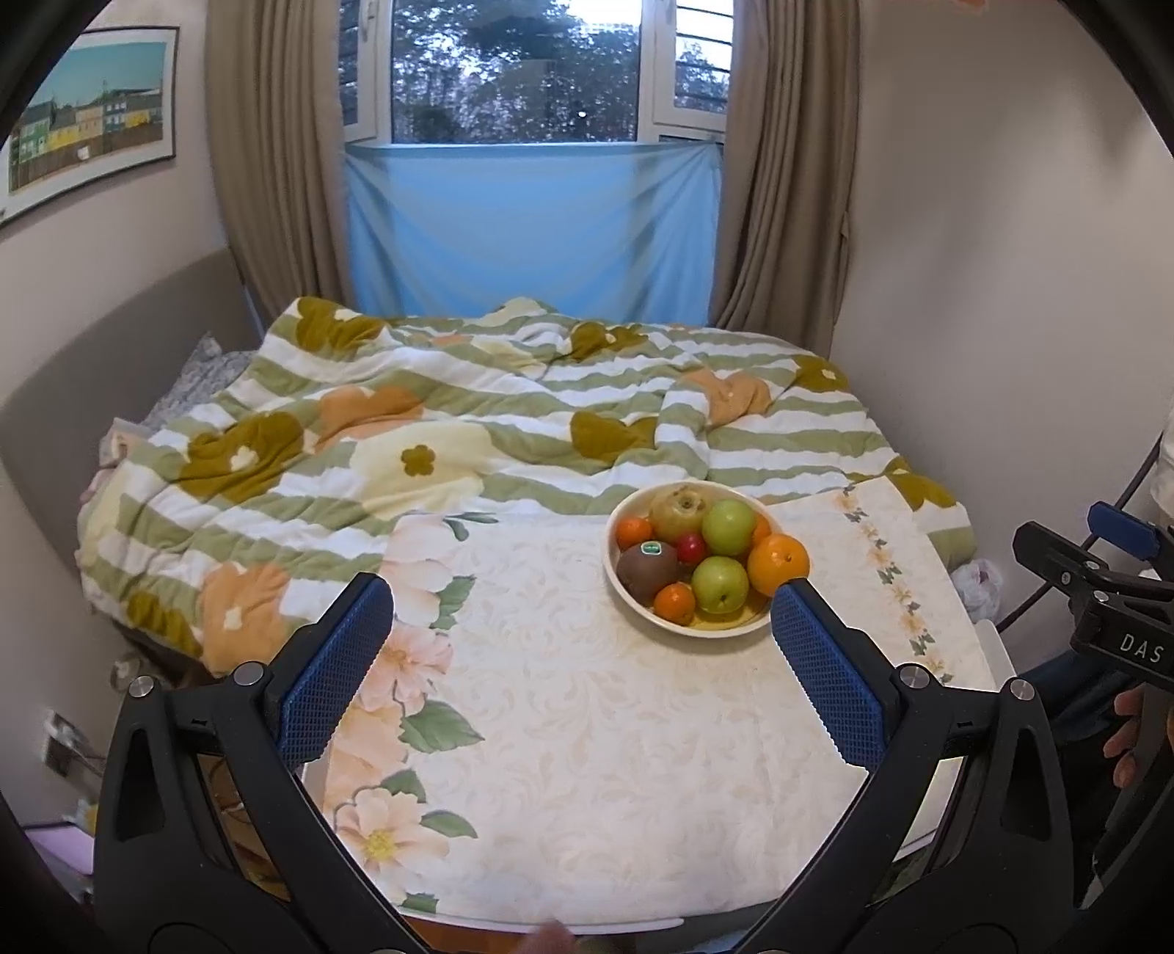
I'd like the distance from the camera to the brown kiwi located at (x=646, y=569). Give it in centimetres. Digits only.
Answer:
39.5
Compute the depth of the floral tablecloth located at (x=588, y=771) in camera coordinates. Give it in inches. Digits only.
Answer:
11.1
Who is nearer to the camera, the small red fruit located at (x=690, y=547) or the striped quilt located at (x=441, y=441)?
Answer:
small red fruit
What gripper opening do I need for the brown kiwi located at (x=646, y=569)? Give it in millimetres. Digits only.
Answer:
59
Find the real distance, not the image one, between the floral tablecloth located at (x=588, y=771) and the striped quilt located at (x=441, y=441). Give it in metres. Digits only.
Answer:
0.674
